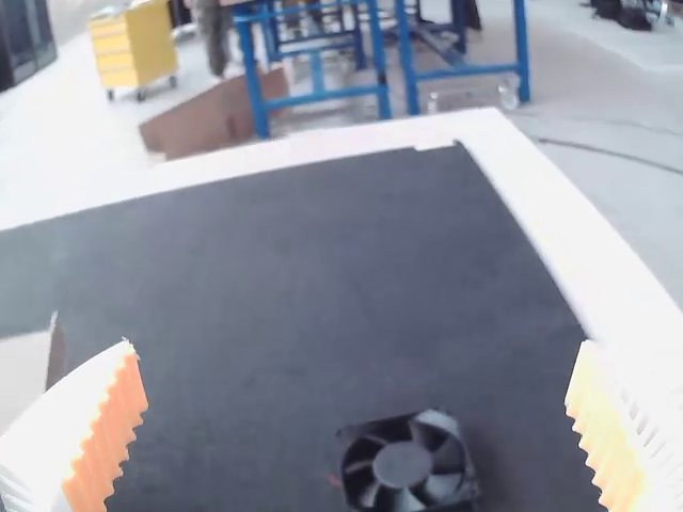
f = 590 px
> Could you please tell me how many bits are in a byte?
Eight bits.
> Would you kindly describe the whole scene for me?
A small black fan lies on a dark surface with a white border, between two ridged orange-and-white gripper fingers. Part of a box-like object is at the left edge. Behind the surface is a bright workshop-like space with blue metal frames, a yellow wheeled cabinet and a brown panel or piece of cardboard on a pale floor.
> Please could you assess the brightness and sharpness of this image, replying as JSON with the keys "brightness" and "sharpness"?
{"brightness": "bright, with some washed-out white areas", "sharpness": "somewhat soft and hazy"}
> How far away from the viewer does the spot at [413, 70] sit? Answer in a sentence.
The spot at [413, 70] is at a depth of 3.23 meters.
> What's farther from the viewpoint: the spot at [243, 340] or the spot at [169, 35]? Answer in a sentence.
Looking at the spot at [243, 340] and the spot at [169, 35], the one further back is the spot at [169, 35].
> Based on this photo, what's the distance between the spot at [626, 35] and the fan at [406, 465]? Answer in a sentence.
A straight line from the spot at [626, 35] to the fan at [406, 465] would be 6.36 meters long.
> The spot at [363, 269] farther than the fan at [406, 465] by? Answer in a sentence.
The spot at [363, 269] is farther from the camera than the fan at [406, 465] by 0.27 meters.
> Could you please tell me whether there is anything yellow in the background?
Yes, a yellow cabinet.
